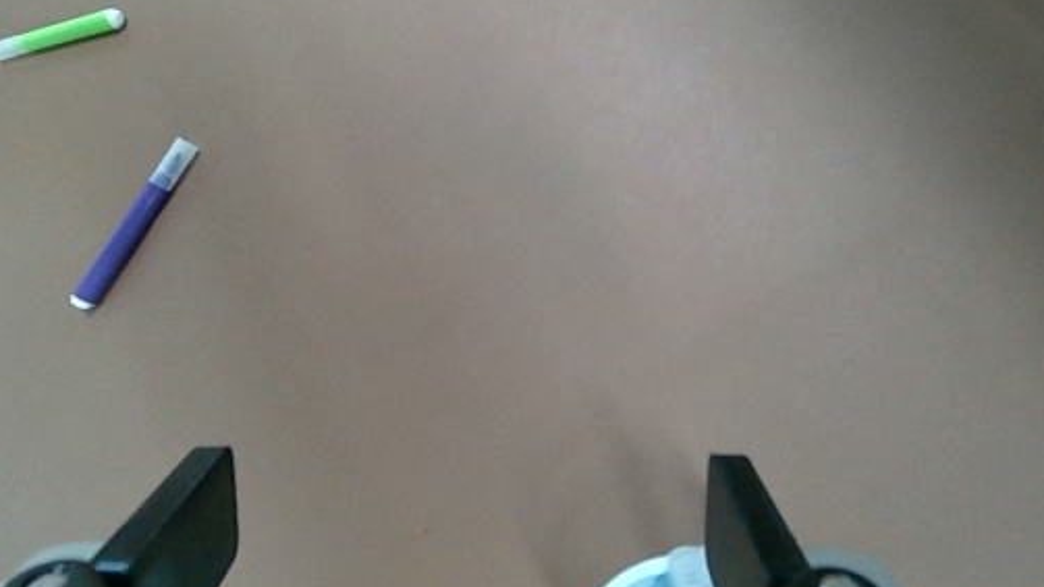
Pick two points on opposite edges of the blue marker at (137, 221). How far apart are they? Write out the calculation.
Physical span ≈ 13.0 cm
Endpoints: (80, 307), (189, 143)
Apparent span = √((189 - 80)² + (307 - 143)²) = 197 px
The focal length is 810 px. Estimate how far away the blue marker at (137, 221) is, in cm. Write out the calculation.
Depth = focal length × physical span / apparent span = 810 × 13.0 / 197 = 53.5 cm
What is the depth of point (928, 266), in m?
0.37
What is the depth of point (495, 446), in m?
0.42
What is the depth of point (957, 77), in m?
0.39
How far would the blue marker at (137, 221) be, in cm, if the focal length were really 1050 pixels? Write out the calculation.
Depth = focal length × physical span / apparent span = 1050 × 13.0 / 197 = 69.3 cm
